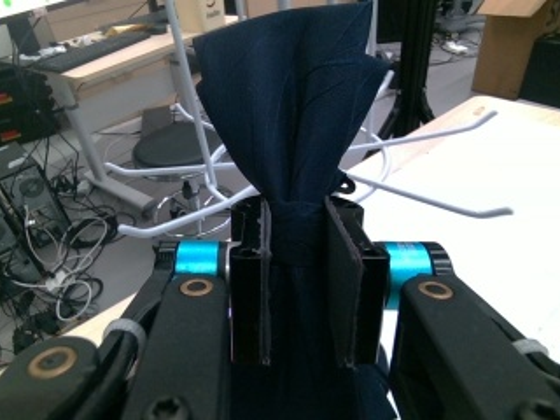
Which is farther away in this picture, point column 93, row 217 or point column 72, row 74? Answer: Of point column 93, row 217 and point column 72, row 74, the one with the larger depth is point column 93, row 217.
point column 413, row 102 vs point column 133, row 182, which is further away Answer: Ranking point column 413, row 102 and point column 133, row 182 by depth, the farther comes out as point column 133, row 182.
How far is point column 4, row 202 from where the picture was taken? Answer: The depth of point column 4, row 202 is 1.25 metres.
Need the closer of point column 548, row 20 and point column 291, row 310 to the camera. Answer: Of point column 548, row 20 and point column 291, row 310, nearest the camera position is point column 291, row 310.
